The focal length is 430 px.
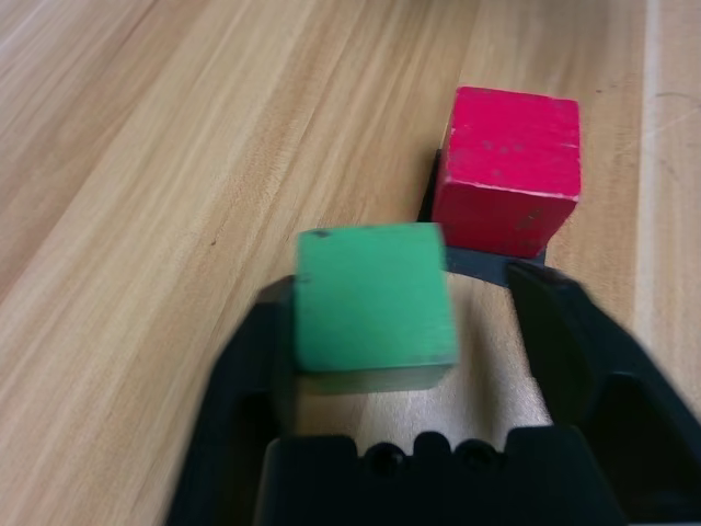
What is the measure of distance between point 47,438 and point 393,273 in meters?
0.12

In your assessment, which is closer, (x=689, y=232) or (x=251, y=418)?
(x=251, y=418)

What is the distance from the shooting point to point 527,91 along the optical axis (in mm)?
202

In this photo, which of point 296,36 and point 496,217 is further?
point 296,36

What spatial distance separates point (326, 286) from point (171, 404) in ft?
0.24

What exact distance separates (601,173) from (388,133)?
0.301 ft

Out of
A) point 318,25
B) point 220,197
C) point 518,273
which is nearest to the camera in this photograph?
point 518,273

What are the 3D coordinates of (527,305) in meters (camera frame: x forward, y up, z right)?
(0.108, -0.010, 0.044)

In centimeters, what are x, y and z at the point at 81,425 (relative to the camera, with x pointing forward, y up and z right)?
(14.2, -5.3, -8.9)

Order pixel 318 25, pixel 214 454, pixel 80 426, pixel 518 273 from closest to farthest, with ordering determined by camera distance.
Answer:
pixel 214 454, pixel 518 273, pixel 80 426, pixel 318 25

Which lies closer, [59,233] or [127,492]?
[127,492]

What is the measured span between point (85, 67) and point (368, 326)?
0.20m

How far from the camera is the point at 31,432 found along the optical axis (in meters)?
0.14

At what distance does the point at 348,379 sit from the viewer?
0.12 meters

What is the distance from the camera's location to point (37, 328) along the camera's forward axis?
15.7 cm

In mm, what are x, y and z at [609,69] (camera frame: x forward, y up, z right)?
(204, 93, 123)

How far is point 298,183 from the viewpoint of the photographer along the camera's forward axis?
0.18m

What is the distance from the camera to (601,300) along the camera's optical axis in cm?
15.7

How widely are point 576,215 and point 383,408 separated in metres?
0.11

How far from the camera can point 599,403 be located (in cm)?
8.0

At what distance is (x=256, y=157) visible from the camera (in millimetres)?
190

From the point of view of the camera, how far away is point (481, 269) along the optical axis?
16.3 centimetres

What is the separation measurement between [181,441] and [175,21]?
8.22 inches
